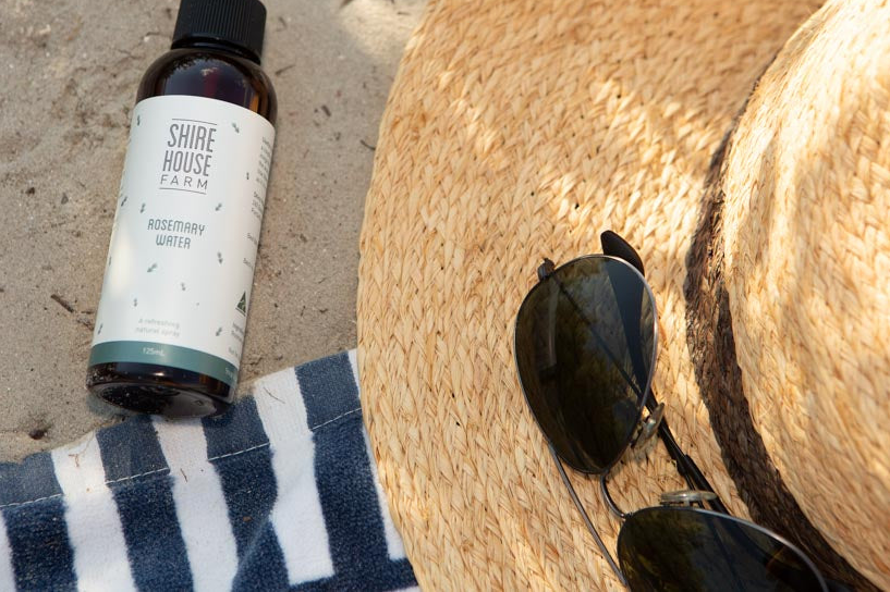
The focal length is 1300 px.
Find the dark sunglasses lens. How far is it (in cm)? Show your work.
Position in the image: (587, 358)
Edges: (583, 471), (594, 256)
Size in the image = √((594 - 583)² + (471 - 256)²) = 215 px
True size ≈ 6.1 cm
Depth = focal length × true size / size in the image = 1300 × 6.1 / 215 = 36.9 cm
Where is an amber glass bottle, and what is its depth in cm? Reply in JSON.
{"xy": [192, 201], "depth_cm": 40.1}
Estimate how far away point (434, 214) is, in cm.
38.8
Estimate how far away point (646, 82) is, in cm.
38.2
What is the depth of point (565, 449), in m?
0.366
